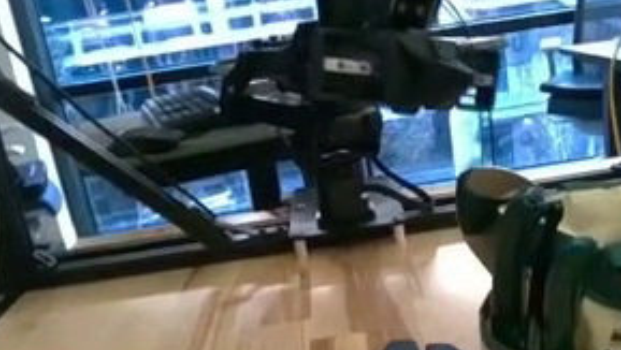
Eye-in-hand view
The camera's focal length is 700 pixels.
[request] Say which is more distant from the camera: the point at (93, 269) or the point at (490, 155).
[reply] The point at (490, 155)
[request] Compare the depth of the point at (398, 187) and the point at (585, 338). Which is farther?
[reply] The point at (398, 187)
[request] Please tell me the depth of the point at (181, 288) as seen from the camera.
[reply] 0.711 meters
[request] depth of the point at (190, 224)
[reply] 0.762 meters
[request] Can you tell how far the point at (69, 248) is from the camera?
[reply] 0.851 meters
